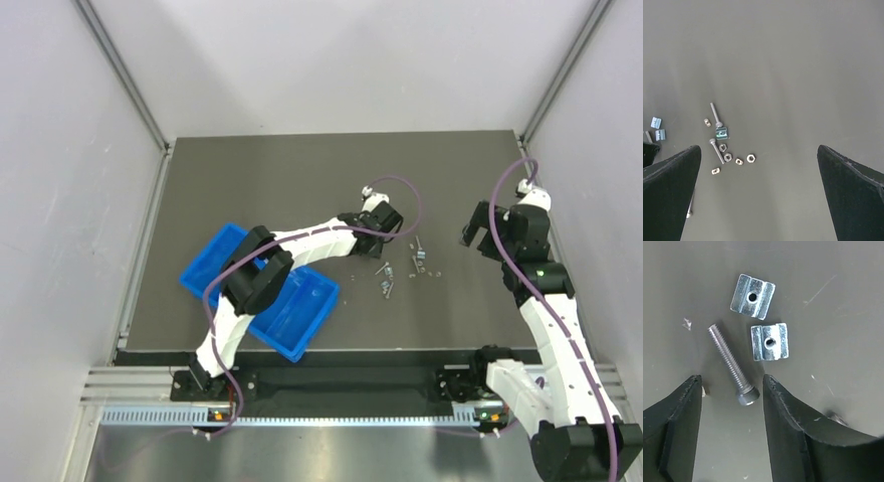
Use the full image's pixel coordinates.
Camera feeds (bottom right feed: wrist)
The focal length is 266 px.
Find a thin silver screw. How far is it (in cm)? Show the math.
Position in the image: (728, 357)
Opposite edges: (717, 324), (751, 403)
Apparent span = sqrt((751 - 717)^2 + (403 - 324)^2) = 86 px
Real span ≈ 5.1 cm
Depth = focal length * real span / apparent span = 266 * 5.1 / 86 = 15.8 cm
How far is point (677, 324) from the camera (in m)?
0.149
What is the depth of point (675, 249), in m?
0.139
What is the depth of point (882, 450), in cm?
3.5
